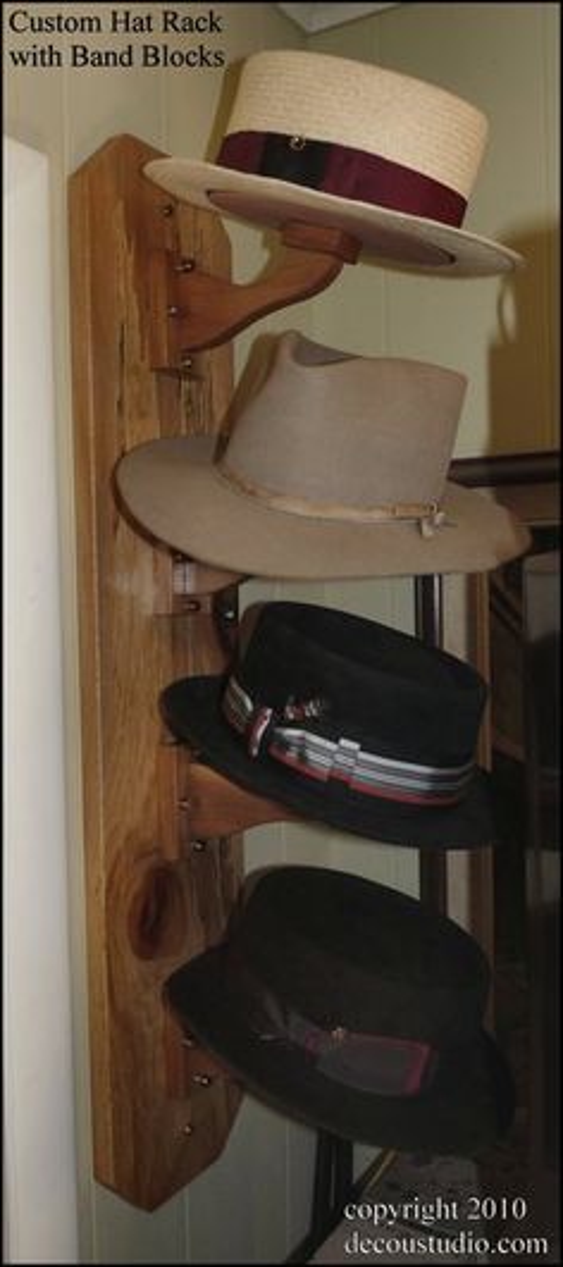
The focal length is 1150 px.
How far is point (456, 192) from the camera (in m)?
0.859
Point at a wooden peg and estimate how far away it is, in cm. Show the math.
Pixel: (232, 301)
Opposite edges: (151, 328), (356, 242)
Size in pixels = sqrt((356 - 151)**2 + (328 - 242)**2) = 222 px
Real size ~ 18.2 cm
Distance = focal length * real size / size in pixels = 1150 * 18.2 / 222 = 94.3 cm
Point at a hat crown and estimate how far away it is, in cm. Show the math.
Pixel: (363, 113)
Opposite edges: (242, 79), (483, 146)
Size in pixels = sqrt((483 - 242)**2 + (146 - 79)**2) = 250 px
Real size ~ 18.3 cm
Distance = focal length * real size / size in pixels = 1150 * 18.3 / 250 = 84.2 cm
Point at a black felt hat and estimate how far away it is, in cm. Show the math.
Pixel: (351, 1012)
Opposite edges: (227, 938), (511, 1110)
Size in pixels = sqrt((511 - 227)**2 + (1110 - 938)**2) = 332 px
Real size ~ 27.5 cm
Distance = focal length * real size / size in pixels = 1150 * 27.5 / 332 = 95.3 cm
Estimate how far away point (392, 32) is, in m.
0.850
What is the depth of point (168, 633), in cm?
97.7
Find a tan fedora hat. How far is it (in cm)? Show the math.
Pixel: (328, 476)
Opposite edges: (118, 476), (504, 509)
Size in pixels = sqrt((504 - 118)**2 + (509 - 476)**2) = 387 px
Real size ~ 29.4 cm
Distance = focal length * real size / size in pixels = 1150 * 29.4 / 387 = 87.4 cm
